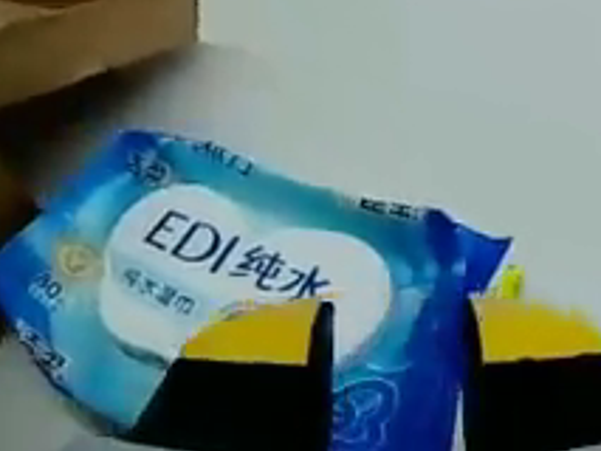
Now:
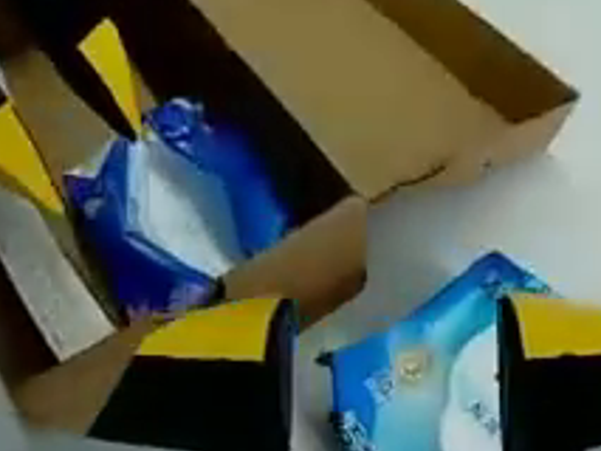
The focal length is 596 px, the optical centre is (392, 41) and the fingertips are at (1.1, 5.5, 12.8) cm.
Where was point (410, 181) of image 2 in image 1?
[19, 104]
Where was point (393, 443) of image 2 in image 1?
[77, 342]
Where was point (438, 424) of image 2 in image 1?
[98, 301]
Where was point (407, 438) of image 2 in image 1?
[88, 332]
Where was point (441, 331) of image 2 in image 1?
[89, 218]
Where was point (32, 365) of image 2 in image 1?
out of view
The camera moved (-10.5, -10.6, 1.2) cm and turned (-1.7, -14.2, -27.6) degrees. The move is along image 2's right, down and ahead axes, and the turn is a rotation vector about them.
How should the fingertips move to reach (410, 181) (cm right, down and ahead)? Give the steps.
Same point in image 1: (19, 104)
Lens distortion: too large to triangulate
Depth: about 23.1 cm
Right of the camera: about 0.7 cm
Down from the camera: about 5.6 cm
From the fingertips = (right, down, depth) - fingertips = (0.7, 5.6, 23.1) - (1.1, 5.5, 12.8) = (-0.4, 0.1, 10.3) cm
Between the fingers? no
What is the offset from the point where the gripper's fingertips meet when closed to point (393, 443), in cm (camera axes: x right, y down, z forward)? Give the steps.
Same point in image 1: (77, 342)
Lens distortion: too large to triangulate
Depth: about 18.7 cm
Right of the camera: about 0.0 cm
Down from the camera: about 15.2 cm
From the fingertips = (right, down, depth) - fingertips = (0.0, 15.2, 18.7) - (1.1, 5.5, 12.8) = (-1.1, 9.7, 5.9) cm
Between the fingers? no
